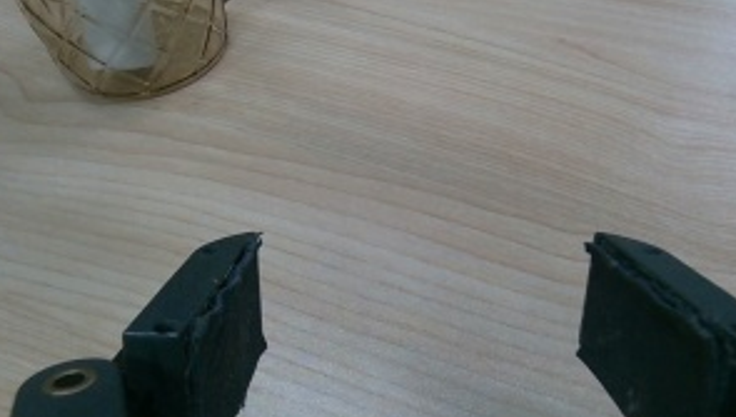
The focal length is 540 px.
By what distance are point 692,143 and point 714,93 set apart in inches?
1.23

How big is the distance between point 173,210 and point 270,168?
3.5 centimetres

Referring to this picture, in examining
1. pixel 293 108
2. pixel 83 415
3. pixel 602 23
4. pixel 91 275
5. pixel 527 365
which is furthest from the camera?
pixel 602 23

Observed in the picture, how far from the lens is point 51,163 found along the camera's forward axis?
19.6 centimetres

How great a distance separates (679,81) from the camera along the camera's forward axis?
208 millimetres

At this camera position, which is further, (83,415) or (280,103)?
(280,103)

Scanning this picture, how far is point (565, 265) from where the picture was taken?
15.8 cm

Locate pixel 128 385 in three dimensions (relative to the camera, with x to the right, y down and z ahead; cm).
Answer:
(-2.9, 2.1, 6.5)

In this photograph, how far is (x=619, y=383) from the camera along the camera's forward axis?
8.7 cm

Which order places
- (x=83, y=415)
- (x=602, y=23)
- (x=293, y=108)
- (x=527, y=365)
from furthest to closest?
(x=602, y=23) > (x=293, y=108) > (x=527, y=365) > (x=83, y=415)

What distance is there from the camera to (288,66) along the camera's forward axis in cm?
22.5

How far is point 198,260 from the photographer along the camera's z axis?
0.087m

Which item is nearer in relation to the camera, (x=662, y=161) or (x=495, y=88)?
(x=662, y=161)

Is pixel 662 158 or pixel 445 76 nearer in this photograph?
pixel 662 158

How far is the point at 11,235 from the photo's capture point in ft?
0.579

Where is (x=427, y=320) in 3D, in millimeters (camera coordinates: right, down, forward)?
(17, 31, 150)

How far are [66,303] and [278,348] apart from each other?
2.62 inches

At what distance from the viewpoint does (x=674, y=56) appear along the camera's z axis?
0.217m

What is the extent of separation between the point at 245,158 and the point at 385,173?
50 mm

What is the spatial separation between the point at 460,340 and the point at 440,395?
16 millimetres

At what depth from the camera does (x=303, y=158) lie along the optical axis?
191mm

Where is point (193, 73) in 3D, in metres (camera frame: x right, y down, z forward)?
(-0.070, -0.054, 0.220)
